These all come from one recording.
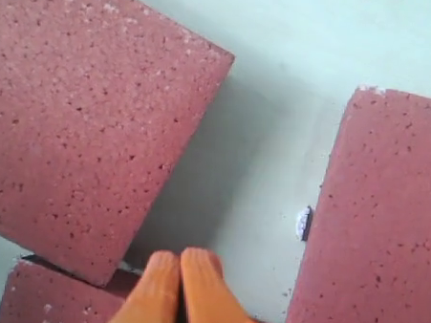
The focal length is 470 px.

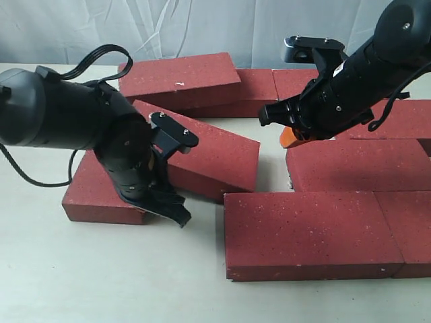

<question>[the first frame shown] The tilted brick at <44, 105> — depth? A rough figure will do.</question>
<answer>That's 19 centimeters.</answer>
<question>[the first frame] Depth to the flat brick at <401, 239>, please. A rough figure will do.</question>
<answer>19 centimeters.</answer>
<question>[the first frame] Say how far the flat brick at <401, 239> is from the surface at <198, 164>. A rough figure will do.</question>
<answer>Approximately 11 centimeters.</answer>
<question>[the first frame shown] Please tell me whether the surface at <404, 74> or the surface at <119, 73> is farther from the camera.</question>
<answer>Farther: the surface at <404, 74></answer>
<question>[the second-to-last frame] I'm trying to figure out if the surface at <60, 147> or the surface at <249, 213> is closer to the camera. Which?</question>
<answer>It's the surface at <60, 147>.</answer>
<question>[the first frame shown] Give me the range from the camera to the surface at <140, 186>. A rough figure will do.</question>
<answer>19 centimeters.</answer>
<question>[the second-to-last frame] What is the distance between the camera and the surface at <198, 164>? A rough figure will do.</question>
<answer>Somewhere near 26 centimeters.</answer>
